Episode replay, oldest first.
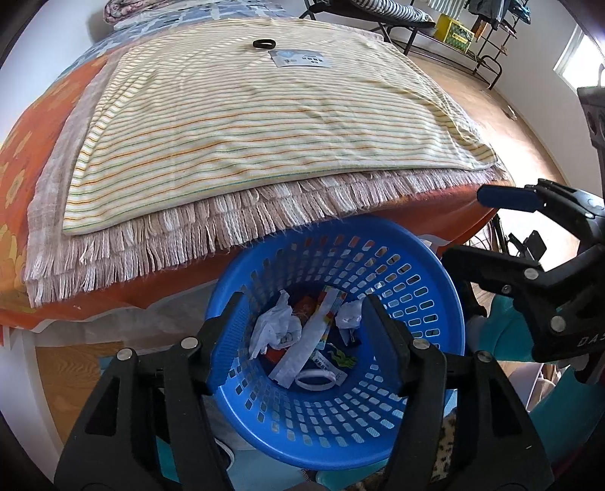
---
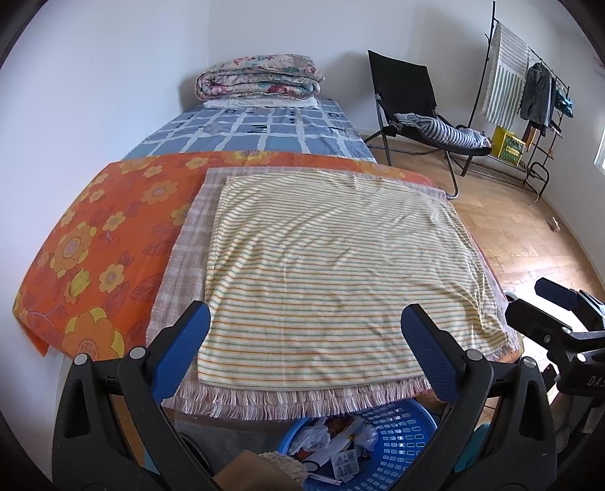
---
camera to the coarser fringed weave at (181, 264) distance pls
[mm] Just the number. 342
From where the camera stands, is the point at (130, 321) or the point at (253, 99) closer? point at (130, 321)
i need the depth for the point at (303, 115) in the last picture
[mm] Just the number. 1107
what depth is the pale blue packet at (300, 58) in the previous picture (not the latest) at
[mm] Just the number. 251
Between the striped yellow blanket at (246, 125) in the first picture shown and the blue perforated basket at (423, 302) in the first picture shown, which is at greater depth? blue perforated basket
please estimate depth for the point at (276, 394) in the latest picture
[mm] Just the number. 229
